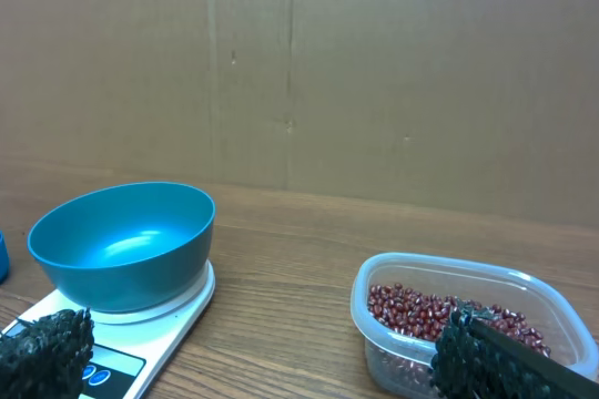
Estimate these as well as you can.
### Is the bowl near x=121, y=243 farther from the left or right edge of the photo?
right

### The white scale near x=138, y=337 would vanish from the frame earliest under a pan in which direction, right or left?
right

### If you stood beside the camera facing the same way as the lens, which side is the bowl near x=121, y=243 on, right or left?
left

